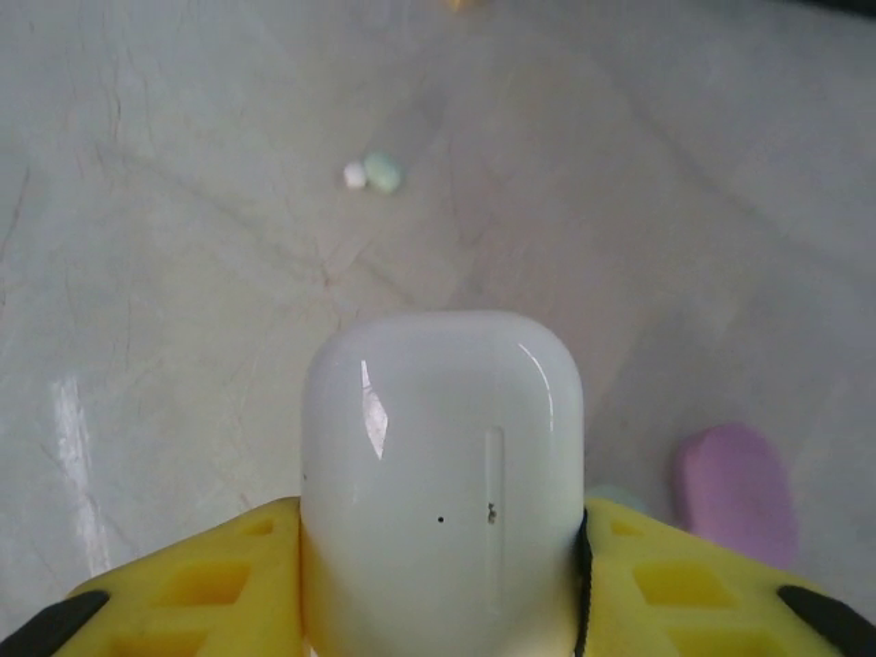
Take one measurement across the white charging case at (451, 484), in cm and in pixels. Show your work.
True size ≈ 4.2 cm
Edges: (303, 484), (582, 484)
Size in pixels = 582 - 303 = 279 px
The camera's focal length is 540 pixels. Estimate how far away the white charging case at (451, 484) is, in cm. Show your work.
Distance from the camera = focal length × true size / size in pixels = 540 × 4.2 / 279 = 8.1 cm
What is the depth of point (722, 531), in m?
0.208
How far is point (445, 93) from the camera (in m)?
0.291
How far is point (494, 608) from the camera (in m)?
0.074
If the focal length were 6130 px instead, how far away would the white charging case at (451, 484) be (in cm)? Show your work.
Distance from the camera = focal length × true size / size in pixels = 6130 × 4.2 / 279 = 92.3 cm
